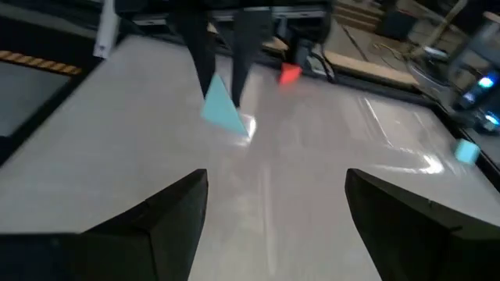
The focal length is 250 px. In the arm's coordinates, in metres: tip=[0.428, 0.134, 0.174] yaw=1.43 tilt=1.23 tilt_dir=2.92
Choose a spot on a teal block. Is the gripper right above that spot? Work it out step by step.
Teal block: at (219, 112)
Where the gripper would land: below the picture
Gap right in the picture ≈ -0.027 m
Gap up in the picture ≈ 0.094 m
Picture right, in the arm's axes = (cos(yaw), sin(yaw)) = (cos(1.43), sin(1.43)) = (0.140, 0.990)
Picture up, in the arm's axes = (-sin(yaw), cos(yaw)) = (-0.990, 0.140)
Move = gap right × picture right + gap up × picture up = -0.027 × (0.140, 0.990) + 0.094 × (-0.990, 0.140) = (-0.097, -0.014) m
Target = tip + move = (0.428, 0.134) + (-0.097, -0.014) = (0.331, 0.120) m
Distance to move = √((-0.097)² + (-0.014)²) = 0.098 m
Lined up (within 0.02 m)? 0.098 ≥ 0.02, so no
